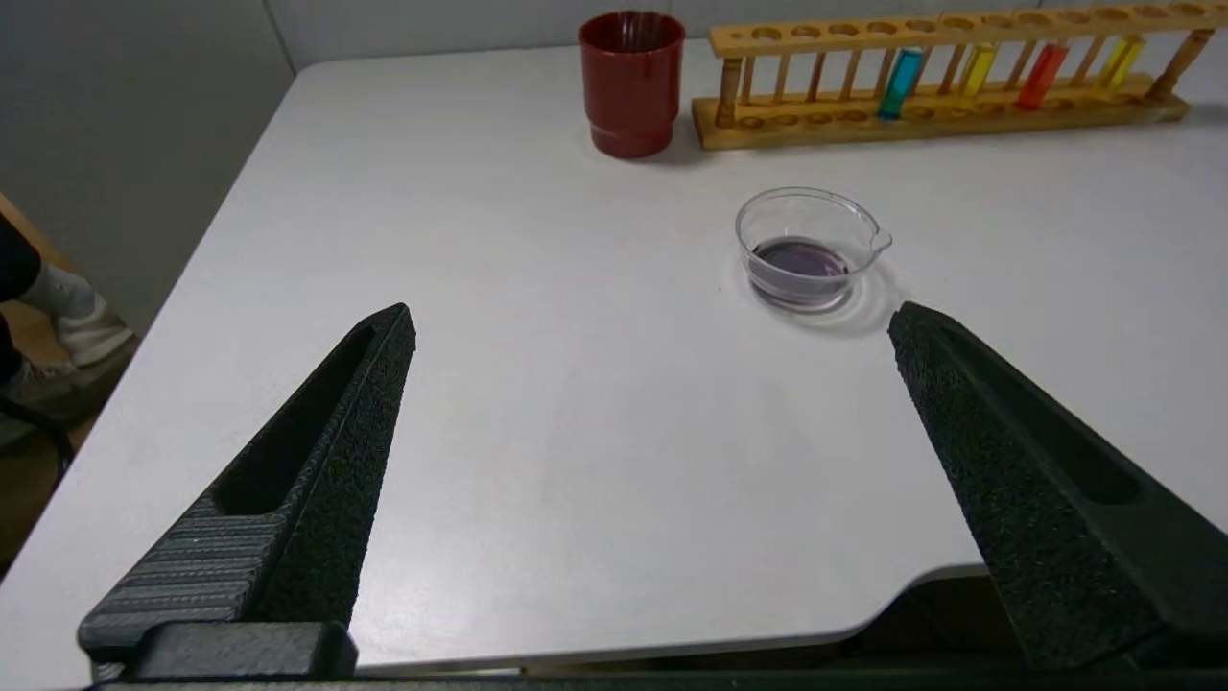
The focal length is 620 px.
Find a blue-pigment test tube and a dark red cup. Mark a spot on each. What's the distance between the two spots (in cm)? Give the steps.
Blue-pigment test tube: pixel (909, 56), depth ≈ 47.5 cm
Dark red cup: pixel (633, 68), depth ≈ 44.9 cm
Difference in the image plane ≈ 21.6 cm
Depth difference = 47.5 − 44.9 = 2.6 cm
Straight-line distance = √(difference in the image plane² + depth difference²) = √(21.6² + 2.6²) = 21.8 cm
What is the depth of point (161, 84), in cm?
69.1
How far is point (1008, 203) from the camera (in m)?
0.45
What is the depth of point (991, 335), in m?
0.37
